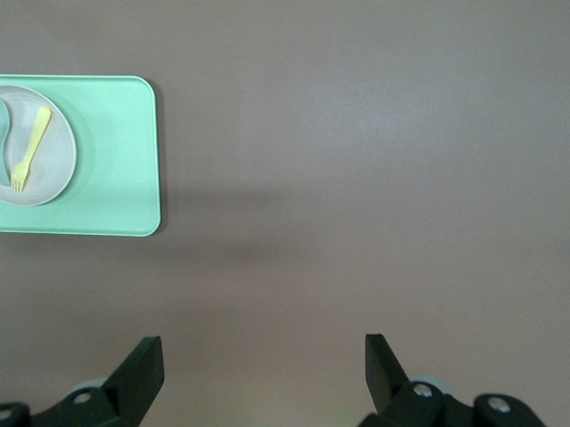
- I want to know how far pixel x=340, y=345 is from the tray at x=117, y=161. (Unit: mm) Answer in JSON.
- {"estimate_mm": 510}
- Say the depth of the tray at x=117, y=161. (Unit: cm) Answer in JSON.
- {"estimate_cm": 58.4}
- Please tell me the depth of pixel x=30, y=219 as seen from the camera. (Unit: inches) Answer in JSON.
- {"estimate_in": 24.0}
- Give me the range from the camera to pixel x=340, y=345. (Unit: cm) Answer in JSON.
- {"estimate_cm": 62.5}
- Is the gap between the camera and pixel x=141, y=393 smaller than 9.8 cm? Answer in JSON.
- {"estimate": false}
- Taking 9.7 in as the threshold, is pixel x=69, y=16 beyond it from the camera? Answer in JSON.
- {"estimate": true}
